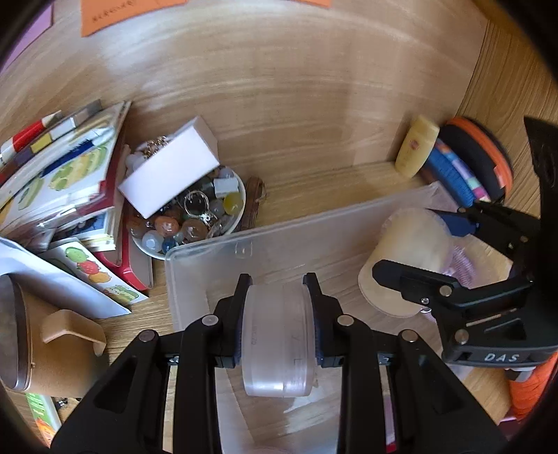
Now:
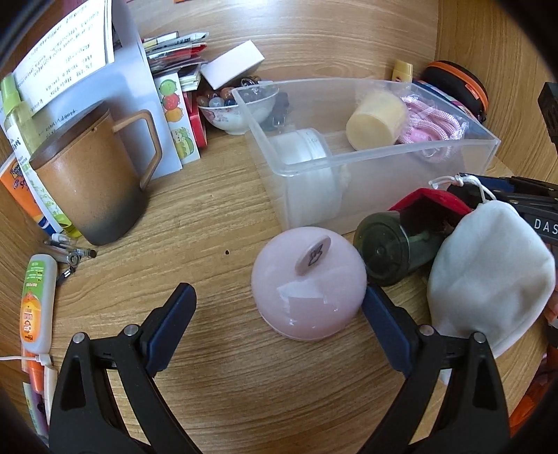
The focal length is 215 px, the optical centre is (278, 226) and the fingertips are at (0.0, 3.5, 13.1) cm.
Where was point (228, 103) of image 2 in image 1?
[168, 246]
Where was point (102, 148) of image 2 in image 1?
[49, 369]
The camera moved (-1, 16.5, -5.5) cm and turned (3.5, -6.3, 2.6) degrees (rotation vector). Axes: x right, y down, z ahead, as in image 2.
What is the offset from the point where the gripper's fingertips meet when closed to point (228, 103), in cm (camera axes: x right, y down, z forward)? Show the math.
Match in image 1: (168, 246)
Lens distortion: too large to triangulate
Depth by eye ≈ 20.9 cm
Right of the camera ≈ -5.6 cm
Down from the camera ≈ -13.8 cm
From the fingertips = (right, down, depth) − fingertips = (-5.6, -13.8, 20.9) − (0.0, 3.5, 13.1) = (-5.6, -17.3, 7.8) cm
Between the fingers? no
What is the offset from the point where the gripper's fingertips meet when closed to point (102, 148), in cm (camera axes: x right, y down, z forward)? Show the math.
Match in image 1: (49, 369)
Lens distortion: too large to triangulate
Depth by eye ≈ 11.5 cm
Right of the camera ≈ -13.5 cm
Down from the camera ≈ -5.9 cm
From the fingertips = (right, down, depth) − fingertips = (-13.5, -5.9, 11.5) − (0.0, 3.5, 13.1) = (-13.5, -9.4, -1.6) cm
Between the fingers? no
